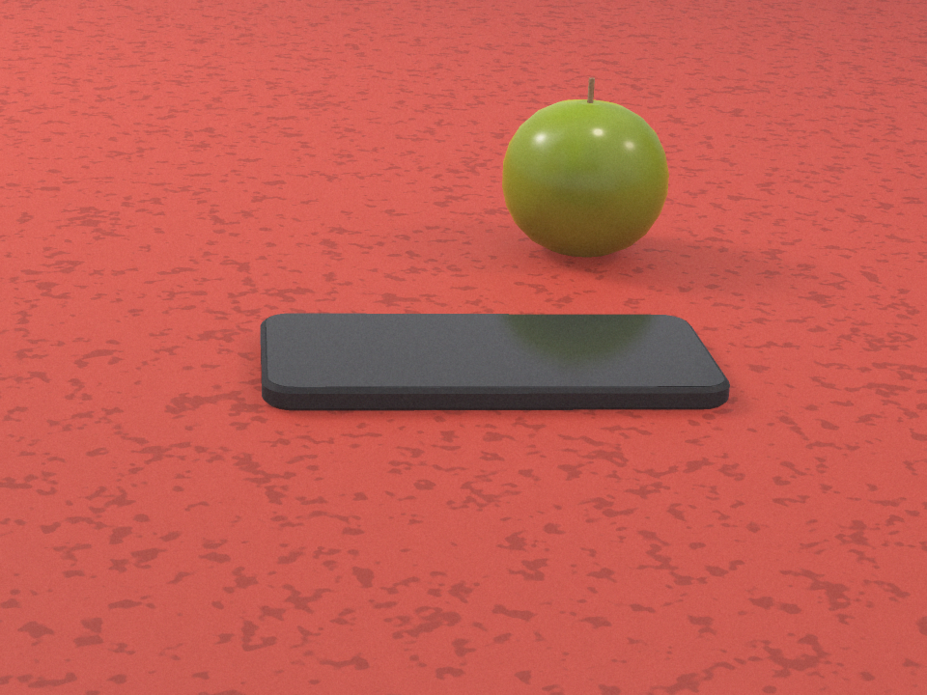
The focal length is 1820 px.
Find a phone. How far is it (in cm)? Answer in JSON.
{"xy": [487, 362], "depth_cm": 61.9}
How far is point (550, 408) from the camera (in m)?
0.602
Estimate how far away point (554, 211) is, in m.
0.733
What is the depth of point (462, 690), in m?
0.434
